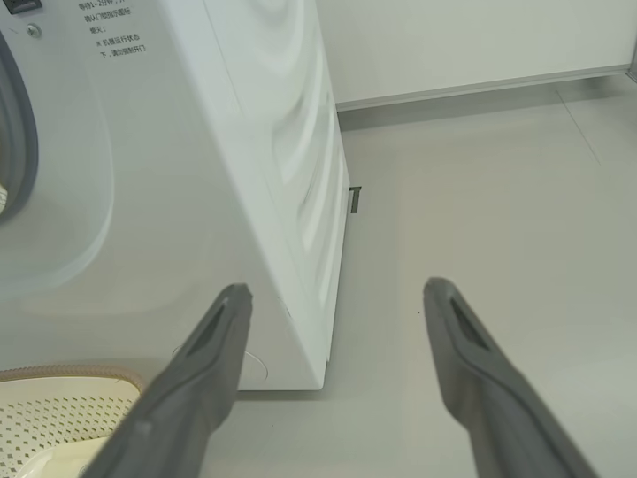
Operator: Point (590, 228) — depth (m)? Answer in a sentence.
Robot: The camera is separated from point (590, 228) by 0.634 metres.
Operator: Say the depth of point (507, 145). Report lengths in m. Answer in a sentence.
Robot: Measured from the camera, point (507, 145) is 0.833 metres away.
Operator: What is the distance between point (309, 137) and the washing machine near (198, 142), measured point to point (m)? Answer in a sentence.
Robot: Point (309, 137) and the washing machine near (198, 142) sit about 0.234 metres from each other.
